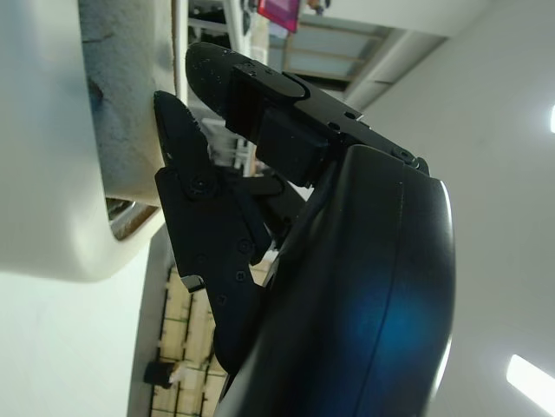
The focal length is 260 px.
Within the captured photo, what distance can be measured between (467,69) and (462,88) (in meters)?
0.17

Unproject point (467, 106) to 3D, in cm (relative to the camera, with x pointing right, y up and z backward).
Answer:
(191.2, 93.1, -246.5)

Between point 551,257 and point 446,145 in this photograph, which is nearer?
point 551,257

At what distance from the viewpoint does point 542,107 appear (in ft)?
5.84

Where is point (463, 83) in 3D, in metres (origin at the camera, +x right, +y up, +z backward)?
(1.945, 1.193, -2.560)

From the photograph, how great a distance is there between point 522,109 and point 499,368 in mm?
1932

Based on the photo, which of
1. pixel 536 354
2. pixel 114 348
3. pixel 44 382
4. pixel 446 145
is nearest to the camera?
pixel 44 382

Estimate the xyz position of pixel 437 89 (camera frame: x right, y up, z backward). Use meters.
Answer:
(1.913, 1.294, -2.918)

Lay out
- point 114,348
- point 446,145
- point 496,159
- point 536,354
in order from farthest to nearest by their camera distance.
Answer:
point 446,145 → point 496,159 → point 536,354 → point 114,348

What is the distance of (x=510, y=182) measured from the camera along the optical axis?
1.96 meters

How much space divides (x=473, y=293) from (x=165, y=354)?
3.11 metres

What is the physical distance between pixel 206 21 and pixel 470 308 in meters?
3.27

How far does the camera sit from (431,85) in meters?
3.04

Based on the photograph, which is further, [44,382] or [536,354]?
[536,354]

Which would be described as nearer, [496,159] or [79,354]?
[79,354]

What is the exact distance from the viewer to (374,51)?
3.73 m

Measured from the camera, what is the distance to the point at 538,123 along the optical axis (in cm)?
179.7

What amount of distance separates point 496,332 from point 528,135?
58.00 inches

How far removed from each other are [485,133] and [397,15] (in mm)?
1502

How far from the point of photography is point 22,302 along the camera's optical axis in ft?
0.86

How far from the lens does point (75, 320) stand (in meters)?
0.36

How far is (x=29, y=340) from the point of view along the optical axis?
0.28 metres

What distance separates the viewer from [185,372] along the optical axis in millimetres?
2801
